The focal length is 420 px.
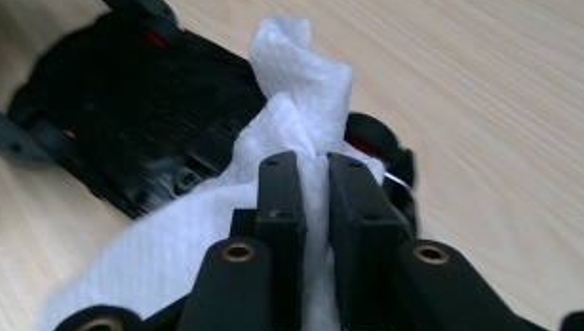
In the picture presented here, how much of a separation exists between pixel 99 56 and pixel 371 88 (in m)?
0.122

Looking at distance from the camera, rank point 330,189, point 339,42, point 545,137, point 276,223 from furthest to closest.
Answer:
point 339,42
point 545,137
point 330,189
point 276,223

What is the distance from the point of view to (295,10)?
0.767 ft

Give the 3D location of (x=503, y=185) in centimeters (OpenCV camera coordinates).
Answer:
(8.6, 0.8, 17.5)

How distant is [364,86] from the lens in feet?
0.661

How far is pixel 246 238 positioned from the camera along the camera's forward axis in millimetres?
70

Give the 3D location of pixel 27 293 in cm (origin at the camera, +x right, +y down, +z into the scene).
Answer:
(-8.5, 4.1, 12.8)

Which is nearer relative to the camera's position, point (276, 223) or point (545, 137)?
point (276, 223)

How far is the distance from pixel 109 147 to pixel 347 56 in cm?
13.1

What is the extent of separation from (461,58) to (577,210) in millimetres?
93

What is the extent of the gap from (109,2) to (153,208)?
10.3cm

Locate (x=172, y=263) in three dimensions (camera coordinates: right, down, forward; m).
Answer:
(-0.027, 0.022, 0.092)

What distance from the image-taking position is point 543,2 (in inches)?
10.35

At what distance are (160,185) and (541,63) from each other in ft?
0.686

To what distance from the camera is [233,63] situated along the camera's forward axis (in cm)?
14.7

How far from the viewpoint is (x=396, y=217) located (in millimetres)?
72

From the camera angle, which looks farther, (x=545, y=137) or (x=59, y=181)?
(x=545, y=137)

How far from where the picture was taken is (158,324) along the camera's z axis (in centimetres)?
5.9

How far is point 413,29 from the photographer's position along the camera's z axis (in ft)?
0.766

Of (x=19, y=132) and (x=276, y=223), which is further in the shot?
(x=19, y=132)

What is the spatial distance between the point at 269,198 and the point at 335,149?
0.099 ft

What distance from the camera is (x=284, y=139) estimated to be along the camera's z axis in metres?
0.099

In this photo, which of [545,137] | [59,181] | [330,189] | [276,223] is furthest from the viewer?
[545,137]
